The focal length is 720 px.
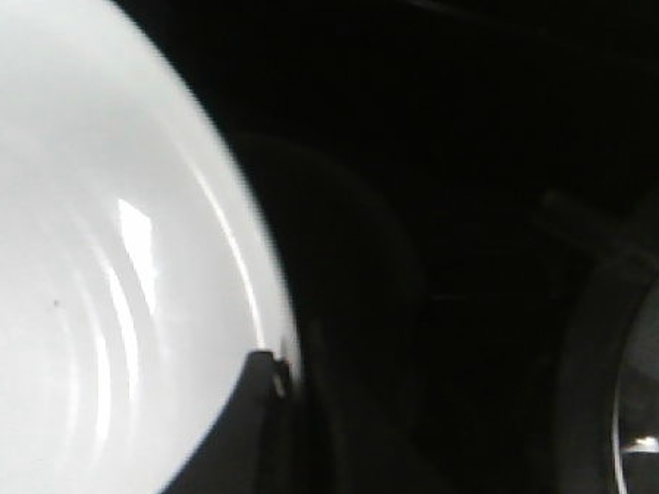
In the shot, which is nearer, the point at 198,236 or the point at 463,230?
the point at 198,236

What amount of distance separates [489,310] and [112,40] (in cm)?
12.5

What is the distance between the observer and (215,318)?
0.433ft

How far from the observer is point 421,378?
0.205m

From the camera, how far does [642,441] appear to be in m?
0.186

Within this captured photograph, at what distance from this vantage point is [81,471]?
0.460ft

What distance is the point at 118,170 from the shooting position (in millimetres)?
133

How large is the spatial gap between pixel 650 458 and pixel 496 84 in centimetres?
10.4

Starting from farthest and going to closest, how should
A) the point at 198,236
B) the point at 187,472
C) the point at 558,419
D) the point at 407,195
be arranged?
the point at 407,195 > the point at 558,419 > the point at 198,236 > the point at 187,472

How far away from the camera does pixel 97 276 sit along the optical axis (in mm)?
137

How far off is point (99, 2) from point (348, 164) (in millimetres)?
101

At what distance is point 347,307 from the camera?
0.664 ft

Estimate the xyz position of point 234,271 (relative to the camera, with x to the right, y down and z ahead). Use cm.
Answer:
(-1.7, 0.5, 13.0)

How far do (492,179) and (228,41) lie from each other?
92 millimetres

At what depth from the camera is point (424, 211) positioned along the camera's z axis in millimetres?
209

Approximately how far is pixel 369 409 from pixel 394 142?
13.0 centimetres

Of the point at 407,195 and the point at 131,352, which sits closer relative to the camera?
the point at 131,352

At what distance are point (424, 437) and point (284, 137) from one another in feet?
0.312

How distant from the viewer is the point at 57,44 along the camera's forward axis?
0.129 meters

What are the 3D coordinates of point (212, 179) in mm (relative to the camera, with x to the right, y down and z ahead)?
(-21, -12, 129)

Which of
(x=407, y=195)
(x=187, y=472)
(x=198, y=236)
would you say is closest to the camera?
(x=187, y=472)

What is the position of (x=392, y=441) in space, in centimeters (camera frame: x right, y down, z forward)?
(0.7, 2.3, 8.6)

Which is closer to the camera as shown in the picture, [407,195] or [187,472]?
[187,472]
